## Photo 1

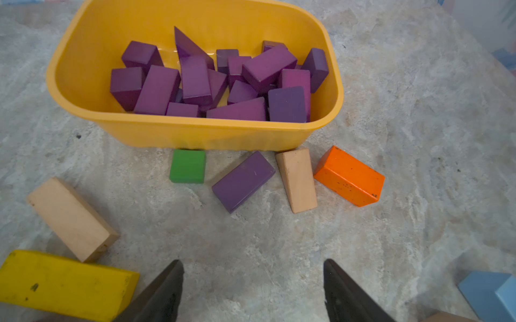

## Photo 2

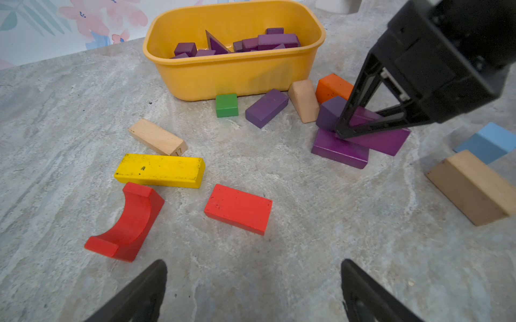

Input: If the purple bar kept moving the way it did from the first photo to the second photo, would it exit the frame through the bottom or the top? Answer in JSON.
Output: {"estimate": "the top"}
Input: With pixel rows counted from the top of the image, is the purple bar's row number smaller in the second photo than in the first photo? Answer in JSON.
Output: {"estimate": "yes"}
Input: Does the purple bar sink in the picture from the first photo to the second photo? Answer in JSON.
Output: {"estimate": "no"}
